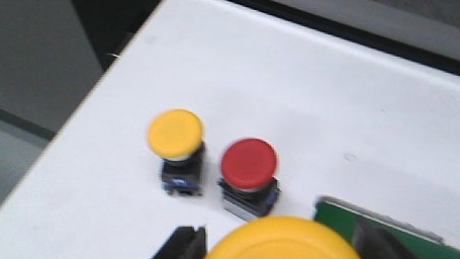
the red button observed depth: 33 cm
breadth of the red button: 4 cm
